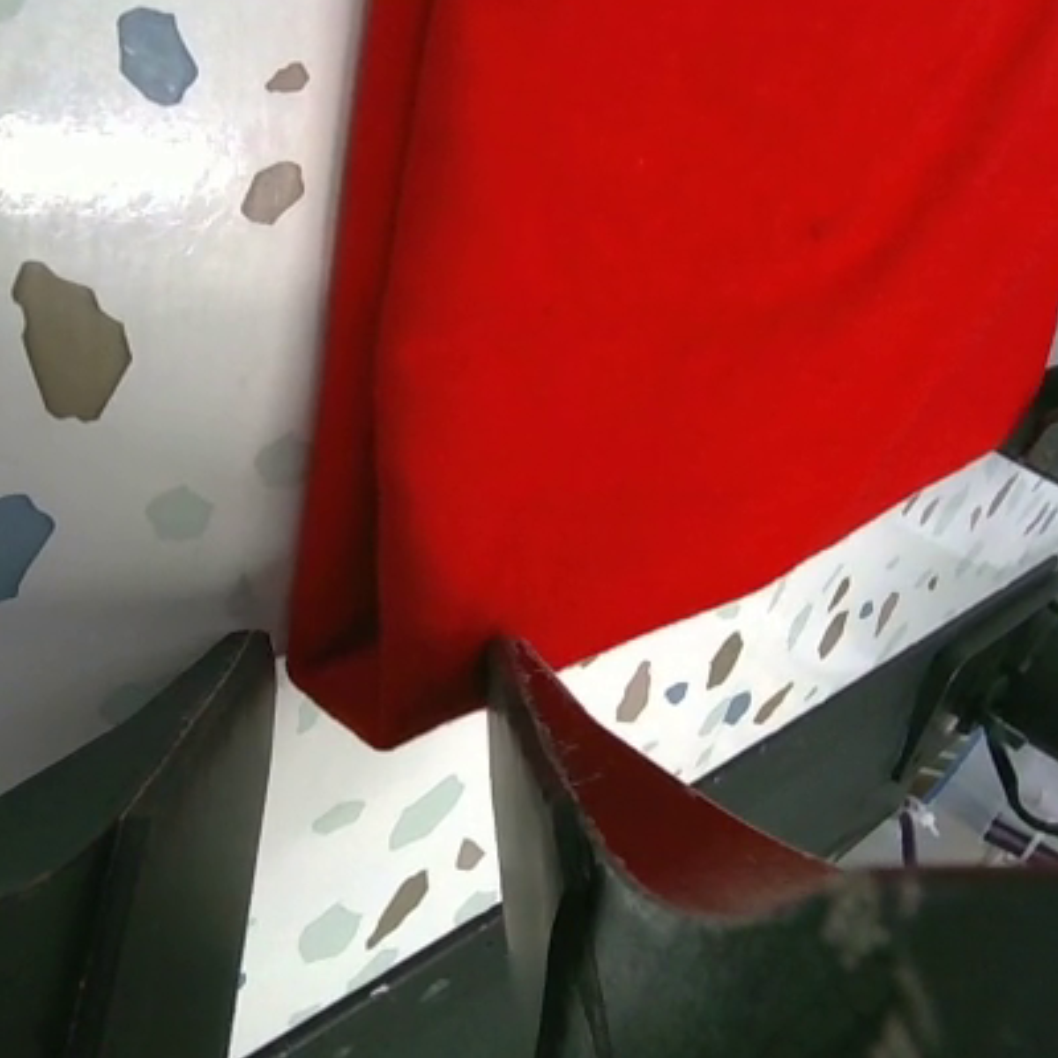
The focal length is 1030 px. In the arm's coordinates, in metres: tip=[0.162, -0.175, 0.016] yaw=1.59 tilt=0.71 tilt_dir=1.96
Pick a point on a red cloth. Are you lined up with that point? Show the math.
Red cloth: pixel (736, 125)
Going straight down, the gripper lands at: (375, 649)
Gap right in the image ≈ 0.067 m
Gap up in the image ≈ 0.063 m
Image right, in the arm's axes = (cos(yaw), sin(yaw)) = (cos(1.59), sin(1.59)) = (-0.019, 1.000)
Image up, in the arm's axes = (-sin(yaw), cos(yaw)) = (-1.000, -0.019)
Move = gap right × image right + gap up × image up = 0.067 × (-0.019, 1.000) + 0.063 × (-1.000, -0.019) = (-0.064, 0.066) m
Target = tip + move = (0.162, -0.175) + (-0.064, 0.066) = (0.098, -0.109) m
Distance to move = √((-0.064)² + 0.066²) = 0.092 m
Lined up (within 0.02 m)? 0.092 ≥ 0.02, so no
